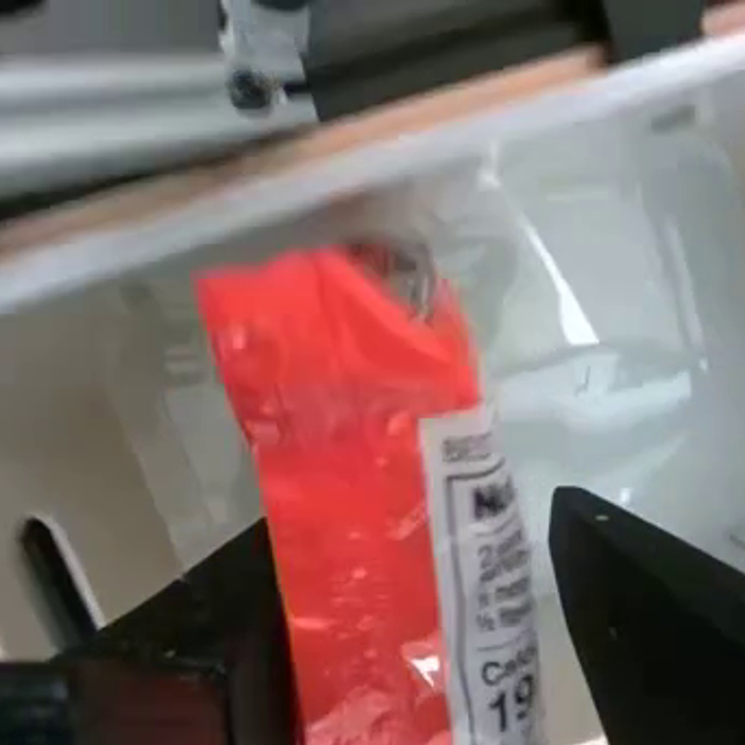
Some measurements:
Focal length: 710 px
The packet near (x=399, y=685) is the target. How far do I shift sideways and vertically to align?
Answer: left 0.7 cm, then down 0.2 cm
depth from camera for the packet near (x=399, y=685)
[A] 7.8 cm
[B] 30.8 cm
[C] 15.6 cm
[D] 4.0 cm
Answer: A
